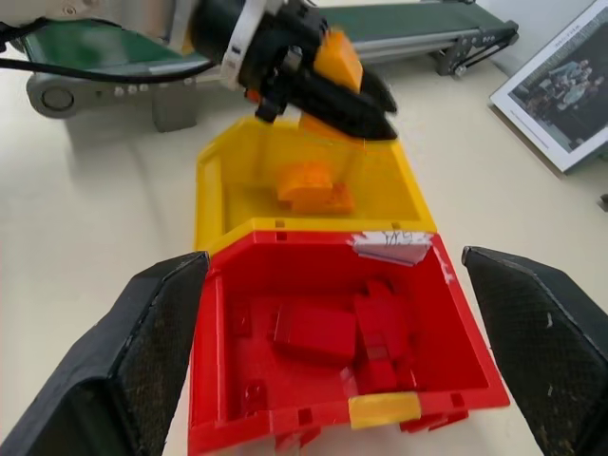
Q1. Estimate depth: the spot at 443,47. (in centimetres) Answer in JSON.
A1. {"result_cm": 56.1}

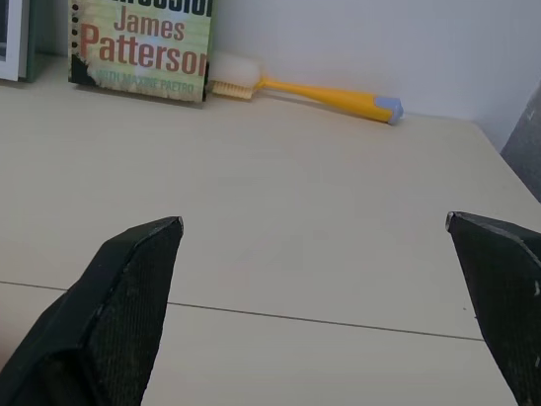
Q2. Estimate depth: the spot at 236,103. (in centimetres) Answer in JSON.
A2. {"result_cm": 53.5}

